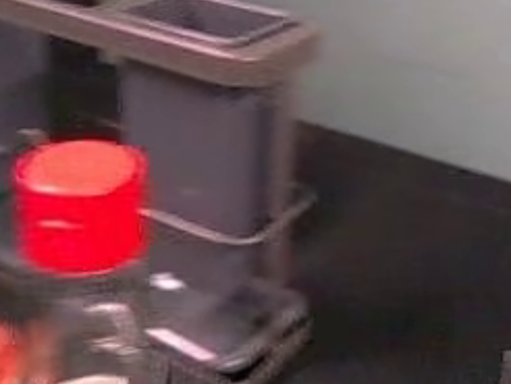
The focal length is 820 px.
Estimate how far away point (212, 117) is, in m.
0.330
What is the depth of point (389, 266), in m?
0.471
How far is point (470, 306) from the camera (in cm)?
44.2
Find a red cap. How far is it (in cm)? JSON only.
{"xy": [77, 187], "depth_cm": 18.7}
